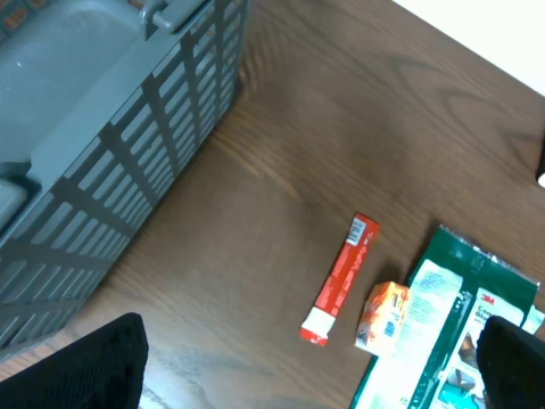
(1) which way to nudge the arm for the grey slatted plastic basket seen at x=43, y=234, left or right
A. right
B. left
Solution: B.
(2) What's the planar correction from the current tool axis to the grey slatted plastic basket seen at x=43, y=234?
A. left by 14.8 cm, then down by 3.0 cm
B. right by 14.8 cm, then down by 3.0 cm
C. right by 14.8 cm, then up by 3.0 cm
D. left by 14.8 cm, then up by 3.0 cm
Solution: A.
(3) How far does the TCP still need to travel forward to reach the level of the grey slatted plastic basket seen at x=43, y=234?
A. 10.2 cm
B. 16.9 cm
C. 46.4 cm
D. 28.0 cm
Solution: A.
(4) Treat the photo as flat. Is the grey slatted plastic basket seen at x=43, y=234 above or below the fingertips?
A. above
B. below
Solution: A.
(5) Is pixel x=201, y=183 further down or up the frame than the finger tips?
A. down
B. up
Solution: B.
